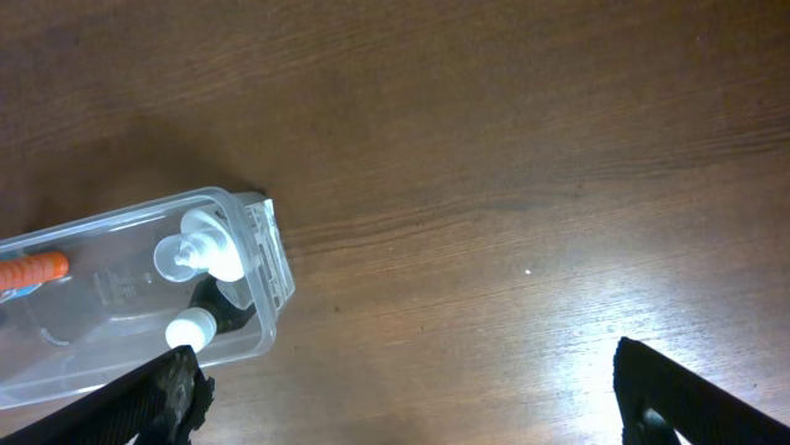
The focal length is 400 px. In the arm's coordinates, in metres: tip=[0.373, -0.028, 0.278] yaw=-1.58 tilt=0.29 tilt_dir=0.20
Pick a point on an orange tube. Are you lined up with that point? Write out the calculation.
Orange tube: at (33, 270)
Spot straight below the gripper: (412, 214)
Offset right in the picture ≈ -0.355 m
Offset up in the picture ≈ -0.053 m
Picture right, in the arm's axes = (cos(yaw), sin(yaw)) = (cos(-1.58), sin(-1.58)) = (-0.009, -1.000)
Picture up, in the arm's axes = (-sin(yaw), cos(yaw)) = (1.000, -0.009)
Move = offset right × picture right + offset up × picture up = -0.355 × (-0.009, -1.000) + (-0.053) × (1.000, -0.009) = (-0.050, 0.355) m
New position = tip + move = (0.373, -0.028) + (-0.050, 0.355) = (0.323, 0.327) m
Distance to move = √((-0.050)² + 0.355²) = 0.359 m
Lined up (within 0.02 m)? 0.359 ≥ 0.02, so no
